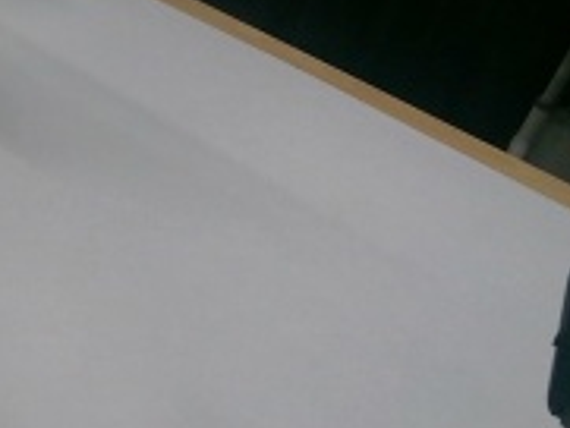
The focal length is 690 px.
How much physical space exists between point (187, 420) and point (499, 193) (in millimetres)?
271

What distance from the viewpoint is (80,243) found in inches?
9.88

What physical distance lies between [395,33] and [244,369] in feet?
5.560

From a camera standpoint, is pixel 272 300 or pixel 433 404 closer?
pixel 433 404

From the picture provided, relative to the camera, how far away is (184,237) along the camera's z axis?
0.901ft

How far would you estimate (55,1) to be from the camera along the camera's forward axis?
0.454 meters

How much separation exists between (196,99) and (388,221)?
132 millimetres

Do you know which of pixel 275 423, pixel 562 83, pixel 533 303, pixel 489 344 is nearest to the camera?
pixel 275 423

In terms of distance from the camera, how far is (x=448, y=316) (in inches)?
11.31

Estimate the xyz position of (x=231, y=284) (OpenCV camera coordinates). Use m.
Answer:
(-0.021, 0.027, 0.260)

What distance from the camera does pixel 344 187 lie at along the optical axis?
35.6 centimetres

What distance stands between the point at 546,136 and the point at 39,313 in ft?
5.462

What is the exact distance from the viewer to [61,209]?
26.5 centimetres

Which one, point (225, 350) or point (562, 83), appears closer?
point (225, 350)

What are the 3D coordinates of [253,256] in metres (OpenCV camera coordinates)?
(-0.013, 0.017, 0.279)

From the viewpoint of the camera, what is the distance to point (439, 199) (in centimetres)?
37.8

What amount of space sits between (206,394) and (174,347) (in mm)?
21

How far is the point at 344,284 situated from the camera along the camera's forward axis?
284mm

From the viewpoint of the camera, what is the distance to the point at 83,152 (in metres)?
0.306

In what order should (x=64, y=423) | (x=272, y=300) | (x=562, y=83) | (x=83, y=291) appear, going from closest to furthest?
(x=64, y=423) → (x=83, y=291) → (x=272, y=300) → (x=562, y=83)

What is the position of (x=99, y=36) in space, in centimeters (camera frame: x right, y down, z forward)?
(-11.7, -11.2, 42.5)

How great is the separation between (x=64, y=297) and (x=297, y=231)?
11.7 centimetres

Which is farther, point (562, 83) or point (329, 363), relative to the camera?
point (562, 83)
